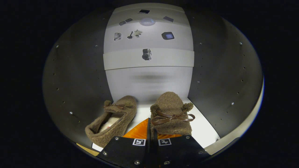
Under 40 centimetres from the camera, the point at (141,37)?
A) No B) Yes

B) Yes

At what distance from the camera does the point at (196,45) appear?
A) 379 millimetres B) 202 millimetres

B) 202 millimetres

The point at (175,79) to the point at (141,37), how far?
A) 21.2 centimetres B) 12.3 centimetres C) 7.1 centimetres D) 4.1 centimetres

A) 21.2 centimetres

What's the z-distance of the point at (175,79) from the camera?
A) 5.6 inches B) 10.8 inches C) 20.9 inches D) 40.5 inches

B) 10.8 inches

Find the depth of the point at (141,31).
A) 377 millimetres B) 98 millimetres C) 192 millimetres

C) 192 millimetres

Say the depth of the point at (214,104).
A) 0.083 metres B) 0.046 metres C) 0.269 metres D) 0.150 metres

D) 0.150 metres

